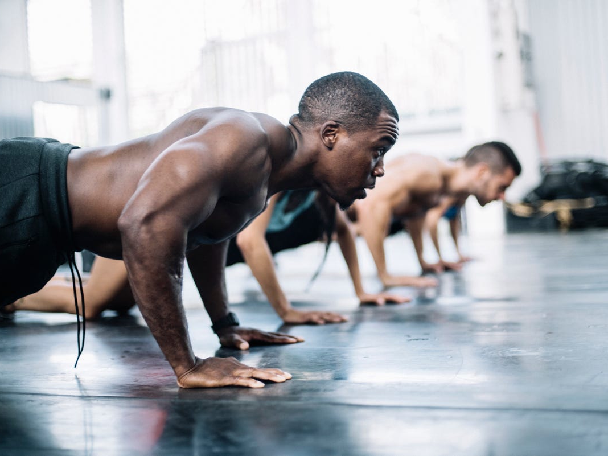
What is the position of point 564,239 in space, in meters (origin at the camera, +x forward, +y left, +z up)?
(6.09, -2.27, -0.10)

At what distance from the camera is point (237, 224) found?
1.54 metres

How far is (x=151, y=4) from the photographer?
8173 mm

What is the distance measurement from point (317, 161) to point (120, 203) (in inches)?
17.5

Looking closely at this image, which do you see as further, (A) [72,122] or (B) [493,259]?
(A) [72,122]

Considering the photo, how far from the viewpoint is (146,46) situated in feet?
26.4

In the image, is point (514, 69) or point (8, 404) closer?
point (8, 404)

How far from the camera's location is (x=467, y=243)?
6.63m

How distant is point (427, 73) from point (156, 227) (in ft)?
25.2

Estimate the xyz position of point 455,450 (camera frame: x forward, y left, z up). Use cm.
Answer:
(96, -21, -30)

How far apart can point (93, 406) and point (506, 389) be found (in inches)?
29.8

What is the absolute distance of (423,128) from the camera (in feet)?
28.0

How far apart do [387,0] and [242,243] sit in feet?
22.5

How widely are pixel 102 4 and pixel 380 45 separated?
3.25m

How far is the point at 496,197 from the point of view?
3925mm

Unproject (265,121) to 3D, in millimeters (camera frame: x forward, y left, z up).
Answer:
(1537, 84, 232)

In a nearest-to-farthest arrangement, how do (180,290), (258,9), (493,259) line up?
(180,290), (493,259), (258,9)

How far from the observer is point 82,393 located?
1423mm

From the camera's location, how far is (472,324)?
2.09m

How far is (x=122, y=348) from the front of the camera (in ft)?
6.47

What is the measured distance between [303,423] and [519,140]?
26.7 ft

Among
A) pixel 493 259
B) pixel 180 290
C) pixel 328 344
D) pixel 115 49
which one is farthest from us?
pixel 115 49

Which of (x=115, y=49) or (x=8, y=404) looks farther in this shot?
(x=115, y=49)
